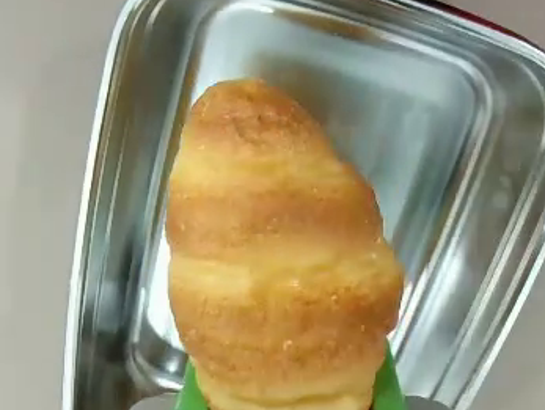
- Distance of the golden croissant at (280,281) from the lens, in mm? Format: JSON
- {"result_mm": 103}
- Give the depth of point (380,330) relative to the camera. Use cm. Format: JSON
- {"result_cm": 11.1}
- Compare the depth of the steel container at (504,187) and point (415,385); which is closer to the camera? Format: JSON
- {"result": "steel container at (504,187)"}
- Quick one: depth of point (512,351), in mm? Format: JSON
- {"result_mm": 226}
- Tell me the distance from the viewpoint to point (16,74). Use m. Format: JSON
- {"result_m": 0.193}
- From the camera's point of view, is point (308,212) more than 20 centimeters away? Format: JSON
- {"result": false}
